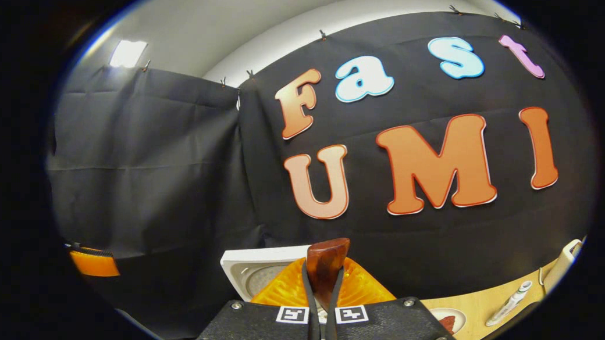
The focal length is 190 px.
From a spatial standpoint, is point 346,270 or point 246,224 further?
point 246,224

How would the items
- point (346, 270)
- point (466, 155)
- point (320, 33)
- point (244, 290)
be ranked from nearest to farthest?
point (346, 270), point (244, 290), point (466, 155), point (320, 33)

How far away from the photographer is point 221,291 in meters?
0.666

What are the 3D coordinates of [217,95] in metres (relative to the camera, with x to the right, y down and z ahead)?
(-0.559, -0.538, 1.030)

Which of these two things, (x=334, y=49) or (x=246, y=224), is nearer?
(x=334, y=49)

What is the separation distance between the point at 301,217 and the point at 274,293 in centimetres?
75.8

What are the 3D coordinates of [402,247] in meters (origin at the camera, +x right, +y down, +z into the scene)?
(0.335, 0.303, 0.519)

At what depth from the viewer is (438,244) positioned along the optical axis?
1.449 feet

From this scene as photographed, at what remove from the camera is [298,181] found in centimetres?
81.1

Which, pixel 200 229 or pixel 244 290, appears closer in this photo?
pixel 244 290

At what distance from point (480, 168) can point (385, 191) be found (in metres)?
0.336

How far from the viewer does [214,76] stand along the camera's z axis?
5.797 ft

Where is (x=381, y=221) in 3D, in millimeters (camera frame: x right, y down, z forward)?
(265, 198, 574)

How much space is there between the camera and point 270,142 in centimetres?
94.0

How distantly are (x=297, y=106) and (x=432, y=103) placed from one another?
0.571 metres

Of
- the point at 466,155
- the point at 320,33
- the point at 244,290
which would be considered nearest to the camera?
the point at 244,290

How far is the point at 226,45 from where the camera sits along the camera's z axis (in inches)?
65.81

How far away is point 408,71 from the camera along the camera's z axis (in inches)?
19.91

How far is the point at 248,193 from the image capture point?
1032 mm

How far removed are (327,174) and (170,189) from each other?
702mm

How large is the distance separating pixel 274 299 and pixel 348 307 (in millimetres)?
39

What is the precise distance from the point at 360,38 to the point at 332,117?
0.470 meters

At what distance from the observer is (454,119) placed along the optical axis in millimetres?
422
